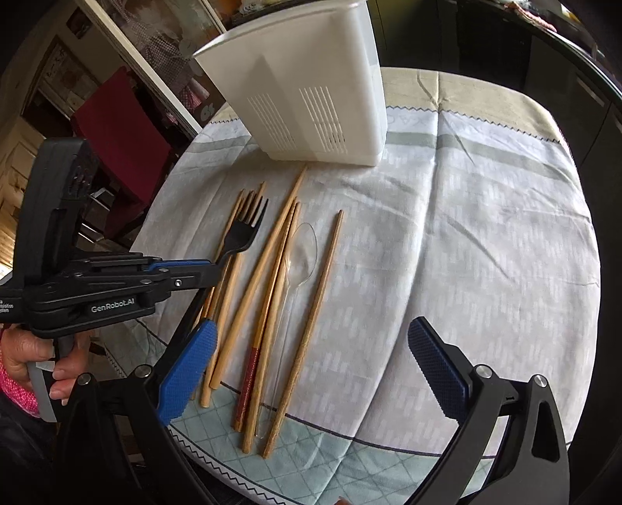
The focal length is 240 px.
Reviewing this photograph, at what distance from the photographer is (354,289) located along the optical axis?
18.3 cm

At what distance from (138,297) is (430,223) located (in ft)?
0.698

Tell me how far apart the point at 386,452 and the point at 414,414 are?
0.037 m

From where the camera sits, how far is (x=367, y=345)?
0.163m

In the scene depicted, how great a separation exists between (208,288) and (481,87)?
17.50 inches

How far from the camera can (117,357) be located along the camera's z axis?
24.1cm

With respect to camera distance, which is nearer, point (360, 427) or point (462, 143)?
point (360, 427)

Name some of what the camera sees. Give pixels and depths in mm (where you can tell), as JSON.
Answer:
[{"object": "table", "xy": [485, 232], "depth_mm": 160}, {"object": "chopsticks", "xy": [268, 295], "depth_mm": 199}, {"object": "spoon", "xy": [303, 248], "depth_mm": 210}, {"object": "holder", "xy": [311, 97], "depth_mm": 157}, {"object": "red chair", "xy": [116, 128]}, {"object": "fork", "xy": [244, 229], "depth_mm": 210}]

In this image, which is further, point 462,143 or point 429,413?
point 462,143

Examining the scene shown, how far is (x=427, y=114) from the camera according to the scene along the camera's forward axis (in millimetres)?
225

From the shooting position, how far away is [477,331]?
138 millimetres

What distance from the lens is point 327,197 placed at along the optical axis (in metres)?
0.221

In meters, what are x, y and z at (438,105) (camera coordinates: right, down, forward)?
(0.164, -0.192, 0.226)

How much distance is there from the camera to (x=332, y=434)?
0.143 m

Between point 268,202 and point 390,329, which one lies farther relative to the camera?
point 268,202

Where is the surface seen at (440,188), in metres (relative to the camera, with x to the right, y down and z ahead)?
(0.118, -0.061, 0.187)

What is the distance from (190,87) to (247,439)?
1.263 m

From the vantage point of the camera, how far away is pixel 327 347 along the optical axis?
172mm
